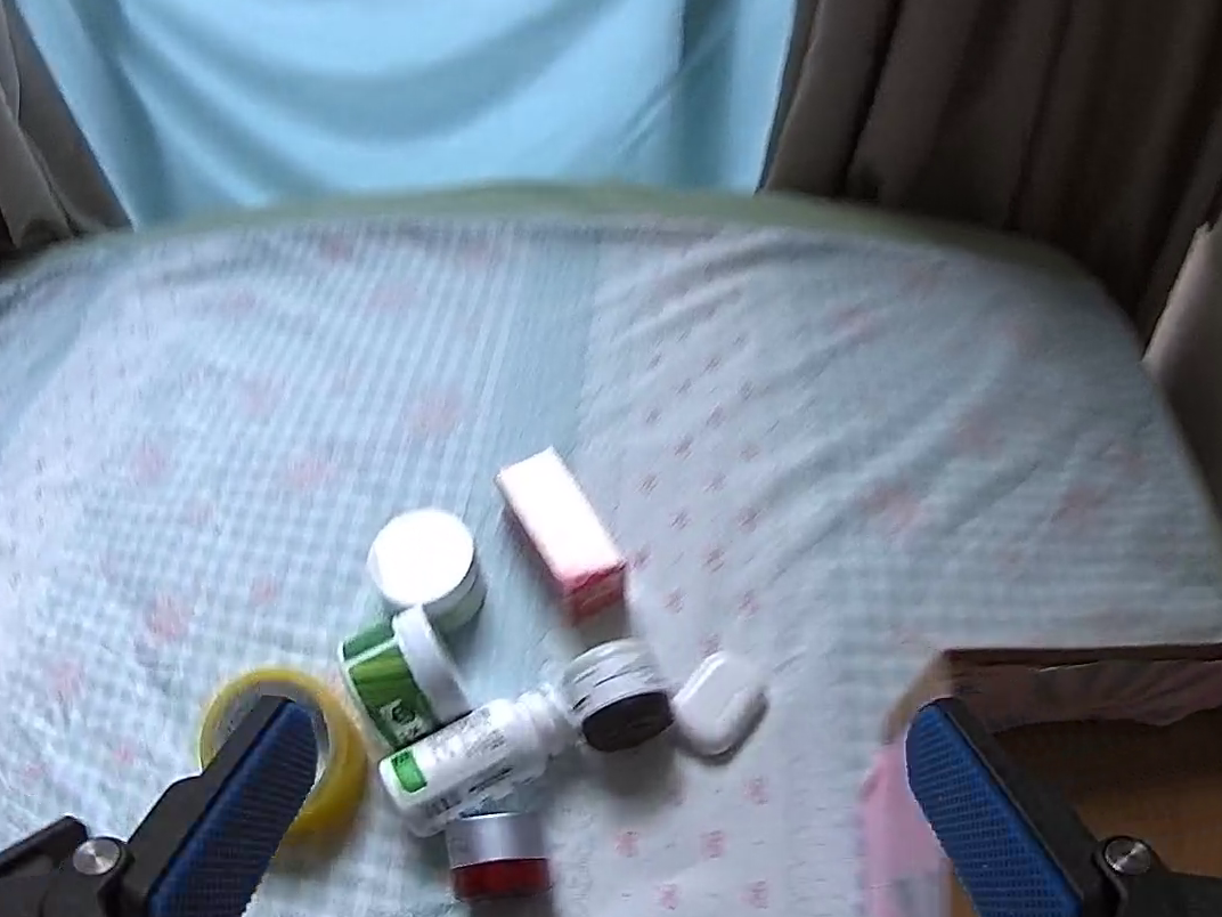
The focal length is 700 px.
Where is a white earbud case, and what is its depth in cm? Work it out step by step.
Location: (718, 703)
Endpoints: (684, 745), (755, 665)
Span in the image = √((755 - 684)² + (745 - 665)²) = 107 px
Actual span ≈ 6.2 cm
Distance from the camera = focal length × actual span / span in the image = 700 × 6.2 / 107 = 40.6 cm
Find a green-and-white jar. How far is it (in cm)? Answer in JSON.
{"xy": [399, 674], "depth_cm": 35.3}
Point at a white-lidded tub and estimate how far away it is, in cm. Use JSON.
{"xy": [428, 574], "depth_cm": 41.2}
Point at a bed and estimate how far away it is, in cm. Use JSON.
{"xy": [152, 435], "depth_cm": 52.7}
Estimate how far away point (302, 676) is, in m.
0.398
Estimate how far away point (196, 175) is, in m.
0.920
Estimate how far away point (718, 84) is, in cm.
82.7
